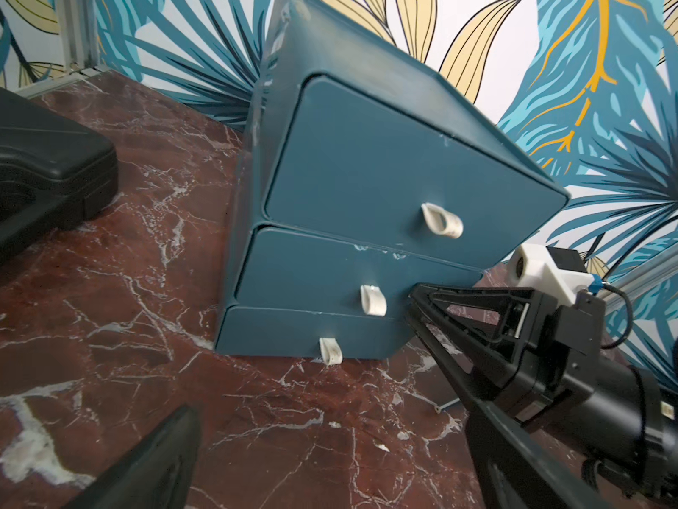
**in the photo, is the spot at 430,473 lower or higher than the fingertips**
Lower.

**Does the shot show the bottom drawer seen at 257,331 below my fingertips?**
No.

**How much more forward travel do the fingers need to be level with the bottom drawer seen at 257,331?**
10.9 cm.

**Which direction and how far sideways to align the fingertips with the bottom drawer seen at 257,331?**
Left 6.0 cm.

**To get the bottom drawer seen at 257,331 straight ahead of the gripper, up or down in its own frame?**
Down.

